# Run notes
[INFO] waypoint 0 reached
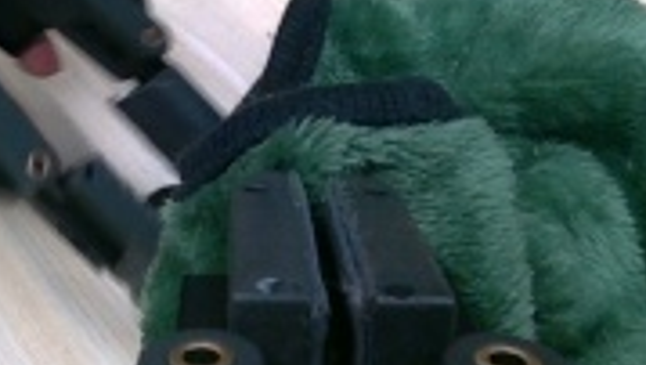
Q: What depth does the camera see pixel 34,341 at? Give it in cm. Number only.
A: 19.8
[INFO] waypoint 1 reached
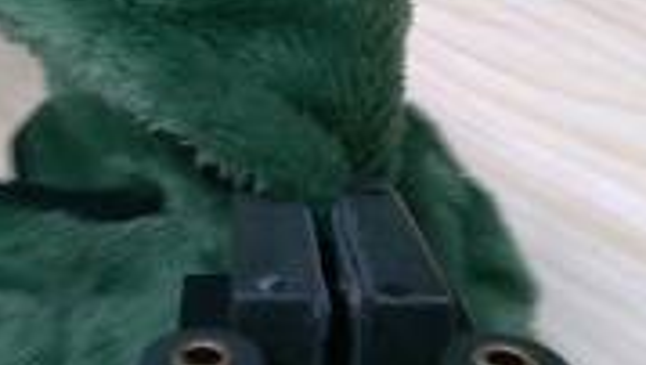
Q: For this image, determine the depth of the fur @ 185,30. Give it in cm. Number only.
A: 9.1
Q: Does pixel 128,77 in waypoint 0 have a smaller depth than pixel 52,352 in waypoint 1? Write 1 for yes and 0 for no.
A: 0
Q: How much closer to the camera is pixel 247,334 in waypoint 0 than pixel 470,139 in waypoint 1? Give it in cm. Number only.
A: 18.1
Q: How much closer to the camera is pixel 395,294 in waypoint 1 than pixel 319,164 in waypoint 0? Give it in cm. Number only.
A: 3.7
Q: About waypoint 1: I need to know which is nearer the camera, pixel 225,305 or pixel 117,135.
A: pixel 225,305
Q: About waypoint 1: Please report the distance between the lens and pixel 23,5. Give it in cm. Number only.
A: 8.9
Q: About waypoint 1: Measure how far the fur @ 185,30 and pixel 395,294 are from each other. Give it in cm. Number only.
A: 4.0
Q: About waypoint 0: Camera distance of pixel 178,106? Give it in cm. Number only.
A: 19.5
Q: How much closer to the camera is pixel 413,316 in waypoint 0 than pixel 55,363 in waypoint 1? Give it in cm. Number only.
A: 3.9
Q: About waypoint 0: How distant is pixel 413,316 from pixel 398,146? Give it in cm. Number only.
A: 4.0
